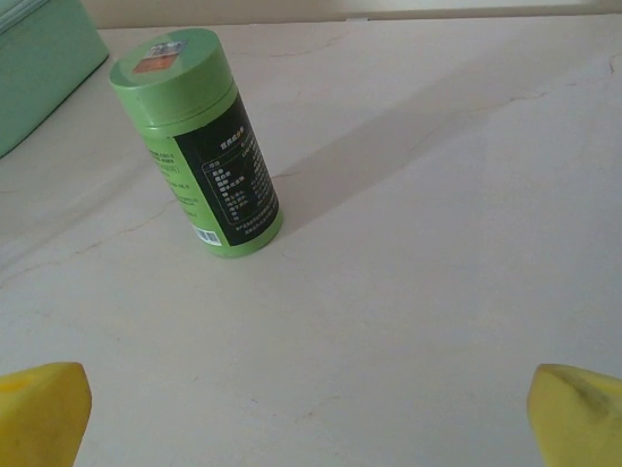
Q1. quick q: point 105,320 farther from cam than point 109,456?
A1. yep

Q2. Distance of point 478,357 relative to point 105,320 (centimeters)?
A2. 18.4

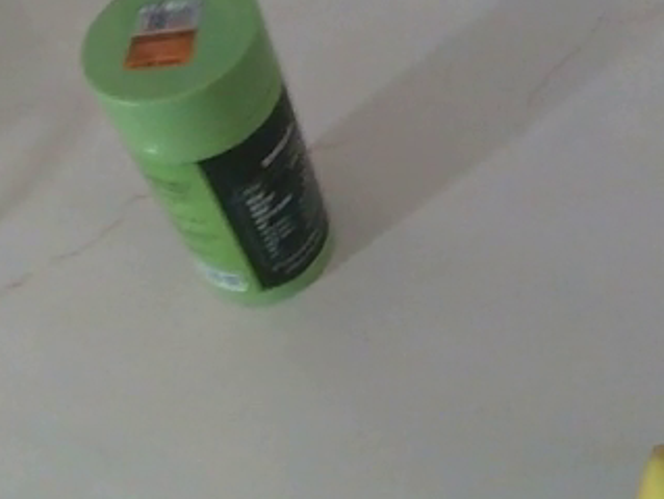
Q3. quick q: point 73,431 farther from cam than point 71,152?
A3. nope

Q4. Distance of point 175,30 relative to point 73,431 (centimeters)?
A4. 14.1

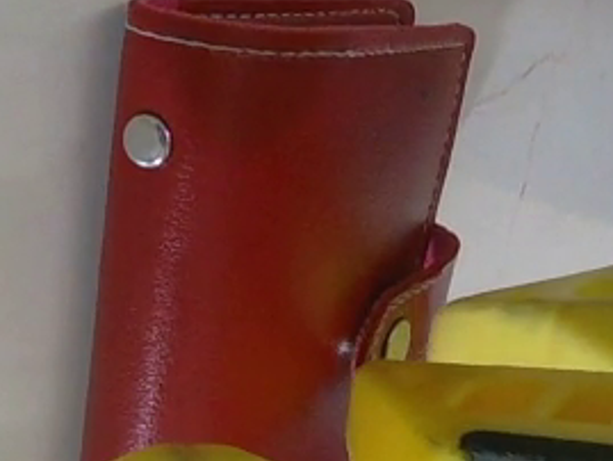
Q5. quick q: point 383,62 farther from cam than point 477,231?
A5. nope

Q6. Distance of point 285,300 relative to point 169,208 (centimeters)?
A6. 2.4

